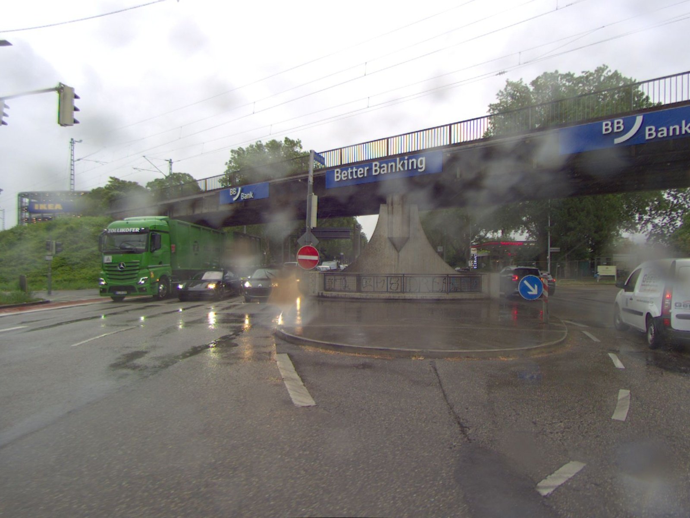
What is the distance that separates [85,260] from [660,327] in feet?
118

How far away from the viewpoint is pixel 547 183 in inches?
811

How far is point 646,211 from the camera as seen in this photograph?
47183 mm

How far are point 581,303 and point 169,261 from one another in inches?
717

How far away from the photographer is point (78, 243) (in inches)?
1352

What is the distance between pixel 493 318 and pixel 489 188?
12737 millimetres

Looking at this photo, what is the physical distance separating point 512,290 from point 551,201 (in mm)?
33410

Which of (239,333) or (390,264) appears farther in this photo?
(390,264)

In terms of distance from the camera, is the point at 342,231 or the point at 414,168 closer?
the point at 342,231

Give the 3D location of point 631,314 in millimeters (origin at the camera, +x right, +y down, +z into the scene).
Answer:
(6621, 1227, 9870)

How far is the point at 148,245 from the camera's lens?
19.1 metres

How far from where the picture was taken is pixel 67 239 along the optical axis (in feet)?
115

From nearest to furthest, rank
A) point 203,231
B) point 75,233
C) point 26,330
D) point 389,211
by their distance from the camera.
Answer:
1. point 26,330
2. point 389,211
3. point 203,231
4. point 75,233

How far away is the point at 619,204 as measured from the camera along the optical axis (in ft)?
167

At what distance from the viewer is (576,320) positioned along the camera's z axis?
401 inches

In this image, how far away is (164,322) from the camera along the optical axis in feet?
37.4

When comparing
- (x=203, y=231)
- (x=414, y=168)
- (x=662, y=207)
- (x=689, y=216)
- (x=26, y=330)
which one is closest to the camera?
(x=26, y=330)

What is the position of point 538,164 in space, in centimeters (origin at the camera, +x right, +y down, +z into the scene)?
(761, -356, 1678)

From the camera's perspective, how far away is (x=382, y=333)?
423 inches

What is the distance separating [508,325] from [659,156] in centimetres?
1235

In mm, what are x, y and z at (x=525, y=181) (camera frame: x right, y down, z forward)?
(8729, -3607, 20625)

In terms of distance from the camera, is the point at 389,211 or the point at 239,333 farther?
the point at 389,211

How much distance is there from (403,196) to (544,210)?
27.6 metres
